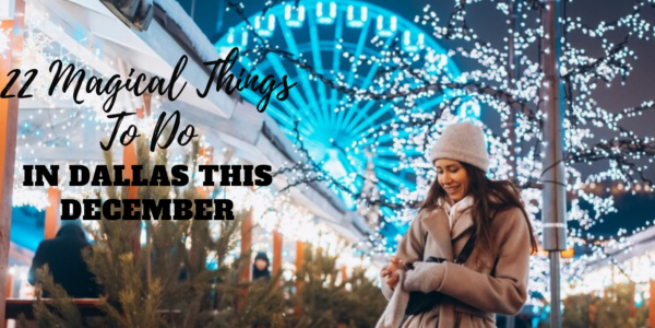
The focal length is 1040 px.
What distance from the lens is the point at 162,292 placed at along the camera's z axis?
521cm

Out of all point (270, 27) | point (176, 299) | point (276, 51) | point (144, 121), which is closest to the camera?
point (176, 299)

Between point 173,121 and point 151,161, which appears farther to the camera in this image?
point 173,121

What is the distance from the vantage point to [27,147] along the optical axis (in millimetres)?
10578

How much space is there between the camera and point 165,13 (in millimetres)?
6047

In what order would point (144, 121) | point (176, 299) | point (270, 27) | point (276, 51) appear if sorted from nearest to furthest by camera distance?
point (176, 299)
point (276, 51)
point (144, 121)
point (270, 27)

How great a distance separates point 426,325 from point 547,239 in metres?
2.66

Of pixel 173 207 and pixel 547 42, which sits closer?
pixel 173 207

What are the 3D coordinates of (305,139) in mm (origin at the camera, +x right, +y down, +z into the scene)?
(-510, -560, 23625)

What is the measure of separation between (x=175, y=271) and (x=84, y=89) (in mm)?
3101

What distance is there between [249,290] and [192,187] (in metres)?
0.63

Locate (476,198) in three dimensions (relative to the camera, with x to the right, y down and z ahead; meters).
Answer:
(0.52, 0.12, 3.63)

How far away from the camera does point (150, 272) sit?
206 inches

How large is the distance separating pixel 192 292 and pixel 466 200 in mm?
2155

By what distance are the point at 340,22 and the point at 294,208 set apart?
38.2ft

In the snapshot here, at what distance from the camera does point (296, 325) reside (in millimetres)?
6531

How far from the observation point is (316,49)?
89.1 ft

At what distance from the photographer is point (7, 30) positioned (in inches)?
200

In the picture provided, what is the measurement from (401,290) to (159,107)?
5551mm

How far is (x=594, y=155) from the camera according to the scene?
6867mm

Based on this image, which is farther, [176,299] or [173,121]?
[173,121]

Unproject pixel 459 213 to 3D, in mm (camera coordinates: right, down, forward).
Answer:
(461, 174, 3637)

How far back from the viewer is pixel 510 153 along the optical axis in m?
9.43
